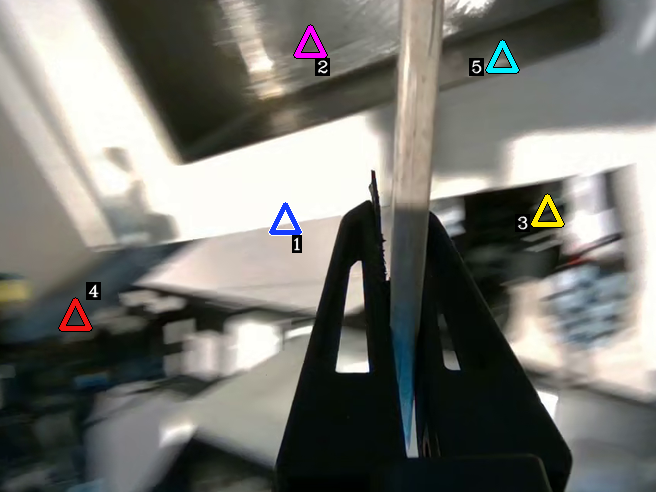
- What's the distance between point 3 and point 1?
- Roughly 0.284 metres in a straight line.
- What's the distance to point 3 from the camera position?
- 0.441 metres from the camera.
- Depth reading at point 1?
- Roughly 0.576 metres from the viewpoint.
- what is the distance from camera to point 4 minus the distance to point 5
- The gap is 0.332 metres.
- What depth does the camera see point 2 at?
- 0.705 metres, roughly.
